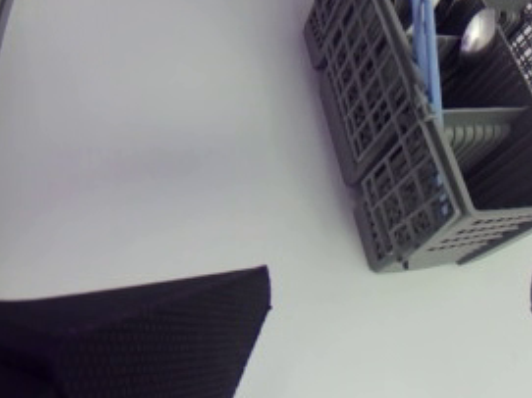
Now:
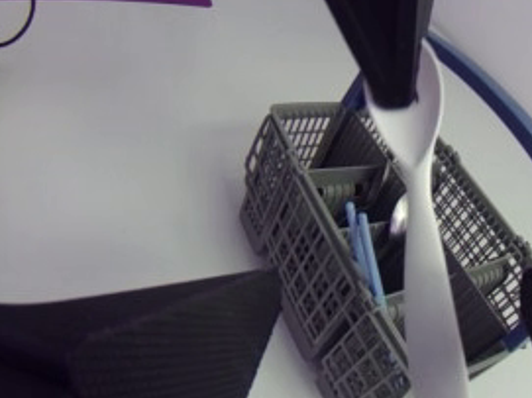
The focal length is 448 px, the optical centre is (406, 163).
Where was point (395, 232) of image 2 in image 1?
[466, 51]
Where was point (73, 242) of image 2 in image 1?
[119, 46]
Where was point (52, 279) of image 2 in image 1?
[89, 82]
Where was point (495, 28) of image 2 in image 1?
out of view
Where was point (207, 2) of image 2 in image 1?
out of view
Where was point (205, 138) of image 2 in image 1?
out of view
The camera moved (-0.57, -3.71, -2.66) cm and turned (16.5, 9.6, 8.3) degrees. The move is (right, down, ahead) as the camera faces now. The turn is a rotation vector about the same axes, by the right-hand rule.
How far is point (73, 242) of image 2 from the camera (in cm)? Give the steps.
Match in image 1: (119, 46)
Lens distortion: too large to triangulate
Estimated depth ≈ 26.6 cm
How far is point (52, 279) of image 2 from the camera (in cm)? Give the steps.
Match in image 1: (89, 82)
Lens distortion: too large to triangulate
Estimated depth ≈ 23.6 cm
